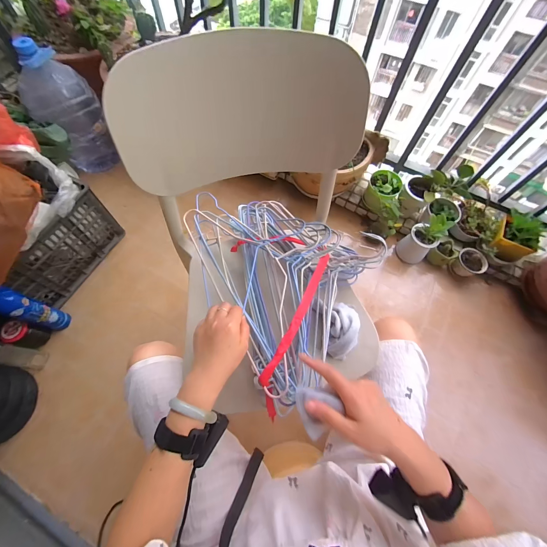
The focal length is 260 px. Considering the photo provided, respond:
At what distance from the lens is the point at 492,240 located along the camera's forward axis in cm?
92.1

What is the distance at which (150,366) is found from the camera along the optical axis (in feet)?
1.494

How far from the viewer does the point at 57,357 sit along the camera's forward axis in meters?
0.842

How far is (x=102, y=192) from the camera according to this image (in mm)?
1063

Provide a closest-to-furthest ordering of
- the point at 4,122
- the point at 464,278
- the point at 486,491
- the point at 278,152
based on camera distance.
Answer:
the point at 278,152 < the point at 4,122 < the point at 486,491 < the point at 464,278

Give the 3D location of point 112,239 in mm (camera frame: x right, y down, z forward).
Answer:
(-615, -132, 1014)

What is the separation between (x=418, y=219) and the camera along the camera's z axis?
1.040m

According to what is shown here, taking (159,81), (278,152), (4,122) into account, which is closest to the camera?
(159,81)

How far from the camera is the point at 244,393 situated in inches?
17.60

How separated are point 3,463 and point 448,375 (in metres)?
1.324

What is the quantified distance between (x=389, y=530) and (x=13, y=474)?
0.917 m

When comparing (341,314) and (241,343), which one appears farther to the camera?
(341,314)

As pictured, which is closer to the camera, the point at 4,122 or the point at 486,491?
the point at 4,122

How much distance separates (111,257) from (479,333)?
1371mm

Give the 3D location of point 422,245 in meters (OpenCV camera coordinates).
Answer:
(0.531, -0.101, 0.944)

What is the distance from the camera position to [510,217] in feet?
2.945

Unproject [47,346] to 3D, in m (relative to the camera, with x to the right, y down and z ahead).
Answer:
(-0.721, 0.234, 0.846)

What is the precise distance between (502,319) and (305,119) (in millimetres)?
999

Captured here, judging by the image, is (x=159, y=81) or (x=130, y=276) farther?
(x=130, y=276)

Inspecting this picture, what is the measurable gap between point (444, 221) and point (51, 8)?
159.8 centimetres

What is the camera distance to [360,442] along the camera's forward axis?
1.001ft

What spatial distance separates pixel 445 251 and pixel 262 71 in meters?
0.892

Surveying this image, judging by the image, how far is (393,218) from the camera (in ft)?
3.059
